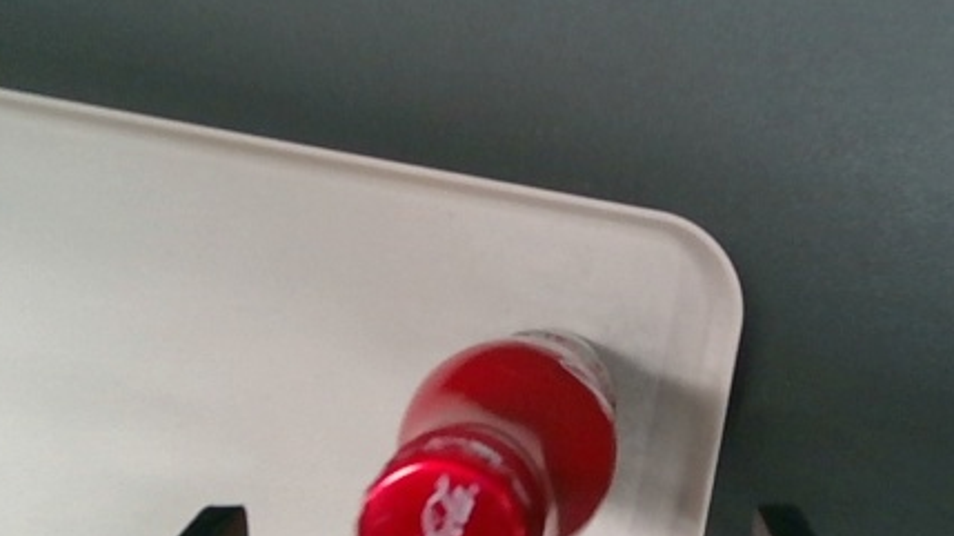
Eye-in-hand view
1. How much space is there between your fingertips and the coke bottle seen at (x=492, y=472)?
approx 3.0 cm
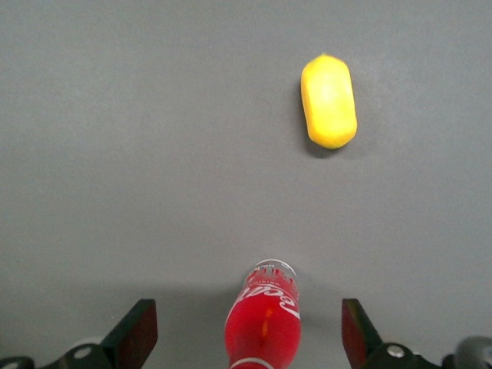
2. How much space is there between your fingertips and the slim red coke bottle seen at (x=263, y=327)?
approx 3.9 cm
